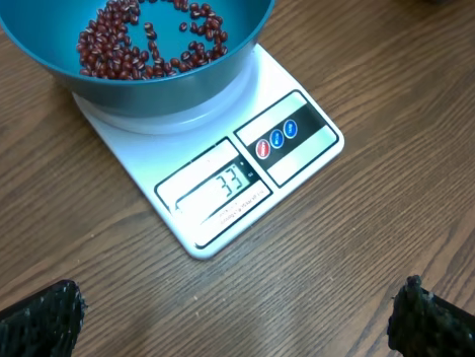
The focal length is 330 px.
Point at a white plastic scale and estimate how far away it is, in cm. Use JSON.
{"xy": [214, 172], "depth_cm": 24.0}
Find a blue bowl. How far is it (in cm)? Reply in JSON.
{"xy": [43, 23], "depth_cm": 21.4}
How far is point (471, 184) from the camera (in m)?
0.273
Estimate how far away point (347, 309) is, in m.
0.231
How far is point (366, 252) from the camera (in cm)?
24.6
